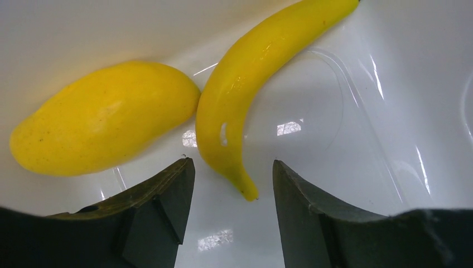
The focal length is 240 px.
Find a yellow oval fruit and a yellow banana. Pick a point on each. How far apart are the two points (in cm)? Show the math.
Yellow oval fruit: at (94, 125), depth: about 13.7 cm
Yellow banana: at (265, 48), depth: about 14.8 cm
Offset across the image: about 10.8 cm
Depth offset = 14.8 - 13.7 = 1.1 cm
Straight-line distance = sqrt(offset across the image^2 + depth offset^2) = sqrt(10.8^2 + 1.1^2) = 10.9 cm
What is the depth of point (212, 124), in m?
0.153
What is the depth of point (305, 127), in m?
0.179
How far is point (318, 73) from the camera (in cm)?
17.7
